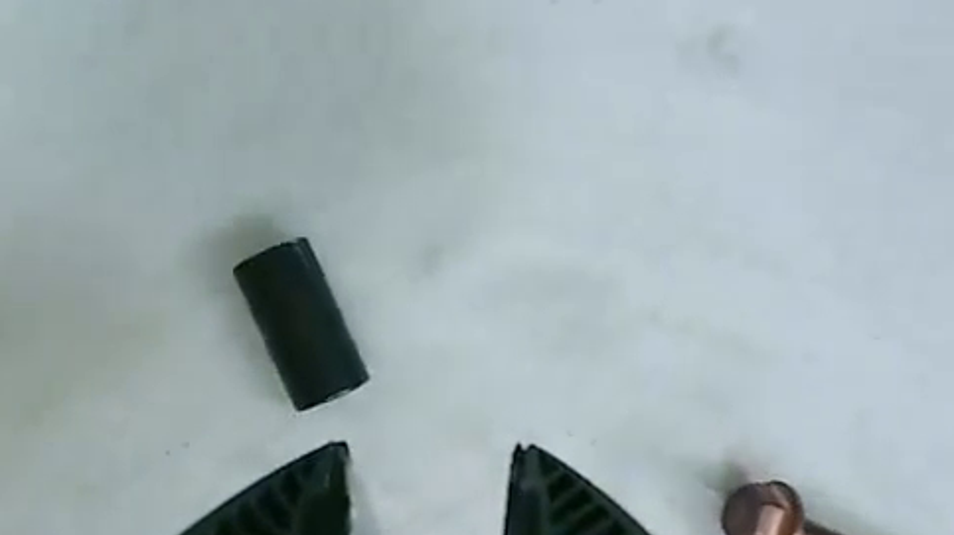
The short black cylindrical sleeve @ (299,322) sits 18.1 centimeters from the camera.
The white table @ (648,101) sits 20.7 centimeters from the camera.
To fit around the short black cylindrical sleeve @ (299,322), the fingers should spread 1.7 centimeters.
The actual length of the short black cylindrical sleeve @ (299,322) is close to 3.3 centimeters.
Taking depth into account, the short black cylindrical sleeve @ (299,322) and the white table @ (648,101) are 9.7 centimeters apart.
